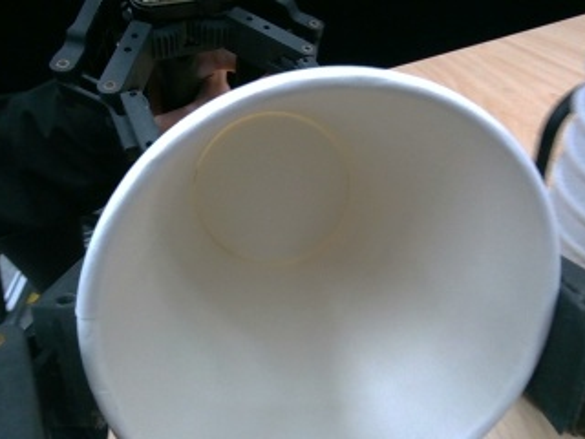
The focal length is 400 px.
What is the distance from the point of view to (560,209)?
15.5 centimetres

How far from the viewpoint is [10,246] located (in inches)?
15.73

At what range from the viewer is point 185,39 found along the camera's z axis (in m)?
0.193

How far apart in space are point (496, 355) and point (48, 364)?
0.263 ft

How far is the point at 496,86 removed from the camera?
0.432 meters

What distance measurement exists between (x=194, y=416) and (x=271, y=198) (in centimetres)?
6.8

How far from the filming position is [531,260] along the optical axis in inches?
2.81

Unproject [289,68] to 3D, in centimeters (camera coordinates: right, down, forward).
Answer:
(-0.1, -7.3, 19.3)

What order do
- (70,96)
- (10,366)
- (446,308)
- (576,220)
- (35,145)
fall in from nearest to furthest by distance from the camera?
(10,366), (446,308), (576,220), (70,96), (35,145)

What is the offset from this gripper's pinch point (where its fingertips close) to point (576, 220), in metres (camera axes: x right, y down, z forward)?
(0.098, -0.006, 0.033)

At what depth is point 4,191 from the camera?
0.307 meters

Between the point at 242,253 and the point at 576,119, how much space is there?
0.125 m

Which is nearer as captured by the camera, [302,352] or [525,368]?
[525,368]

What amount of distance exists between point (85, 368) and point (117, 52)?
14.9cm

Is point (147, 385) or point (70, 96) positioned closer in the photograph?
point (147, 385)

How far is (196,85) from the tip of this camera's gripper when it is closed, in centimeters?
14.8

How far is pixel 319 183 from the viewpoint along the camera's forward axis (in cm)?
12.7

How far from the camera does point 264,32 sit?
18.9 cm

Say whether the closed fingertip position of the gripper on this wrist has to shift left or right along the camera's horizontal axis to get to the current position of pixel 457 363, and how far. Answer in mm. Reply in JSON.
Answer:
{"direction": "right", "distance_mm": 30}

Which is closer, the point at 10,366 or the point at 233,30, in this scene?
the point at 10,366

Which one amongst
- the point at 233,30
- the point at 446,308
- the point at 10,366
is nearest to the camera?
the point at 10,366

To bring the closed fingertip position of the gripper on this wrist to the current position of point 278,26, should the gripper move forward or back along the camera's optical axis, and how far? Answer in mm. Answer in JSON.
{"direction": "forward", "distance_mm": 91}

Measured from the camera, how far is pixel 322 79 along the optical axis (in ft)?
0.174

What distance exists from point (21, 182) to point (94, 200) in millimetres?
55

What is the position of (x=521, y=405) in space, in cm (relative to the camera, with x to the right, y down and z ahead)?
(11.1, 9.0, 19.6)

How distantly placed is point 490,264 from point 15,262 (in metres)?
0.485

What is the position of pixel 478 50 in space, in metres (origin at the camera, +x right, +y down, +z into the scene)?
(0.237, -0.216, 0.514)
